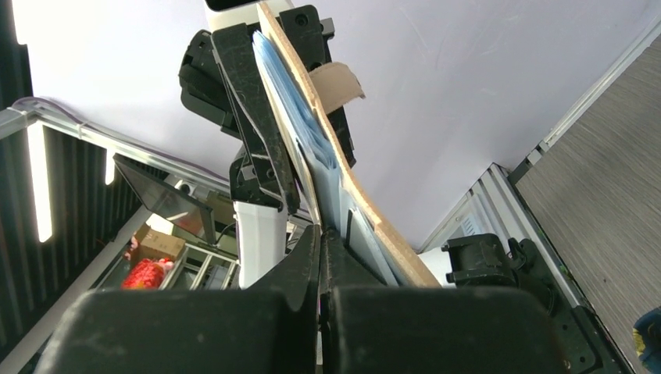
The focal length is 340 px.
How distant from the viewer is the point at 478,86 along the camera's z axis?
0.61 metres

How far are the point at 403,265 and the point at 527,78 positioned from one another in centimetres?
63.8

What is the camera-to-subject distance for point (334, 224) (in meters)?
0.13

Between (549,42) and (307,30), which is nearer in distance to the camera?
(307,30)

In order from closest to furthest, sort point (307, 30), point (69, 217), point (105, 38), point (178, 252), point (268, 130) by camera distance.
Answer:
point (268, 130) < point (307, 30) < point (105, 38) < point (69, 217) < point (178, 252)

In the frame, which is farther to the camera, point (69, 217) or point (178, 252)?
point (178, 252)

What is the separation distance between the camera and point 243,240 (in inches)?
15.88

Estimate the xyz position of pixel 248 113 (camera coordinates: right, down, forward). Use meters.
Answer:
(-0.044, -0.039, 0.181)

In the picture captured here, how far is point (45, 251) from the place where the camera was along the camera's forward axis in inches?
115.00

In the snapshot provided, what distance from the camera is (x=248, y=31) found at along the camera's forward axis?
197 mm

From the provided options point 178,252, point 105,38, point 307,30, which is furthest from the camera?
point 178,252

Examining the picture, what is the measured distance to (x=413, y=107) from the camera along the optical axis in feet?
2.11

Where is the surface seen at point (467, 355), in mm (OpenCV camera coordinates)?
(12, 15, 30)

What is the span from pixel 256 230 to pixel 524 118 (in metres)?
0.54

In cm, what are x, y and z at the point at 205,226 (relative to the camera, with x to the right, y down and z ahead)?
(-26.5, 8.2, 70.7)

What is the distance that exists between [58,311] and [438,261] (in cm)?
416.1

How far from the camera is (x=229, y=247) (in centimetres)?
436.0

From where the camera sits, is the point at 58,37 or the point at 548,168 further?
the point at 58,37

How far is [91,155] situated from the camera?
10.156ft

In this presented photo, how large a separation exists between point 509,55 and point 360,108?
268mm

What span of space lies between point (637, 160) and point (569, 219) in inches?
4.15

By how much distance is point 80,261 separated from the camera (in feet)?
11.51

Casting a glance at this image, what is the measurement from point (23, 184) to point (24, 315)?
1353mm
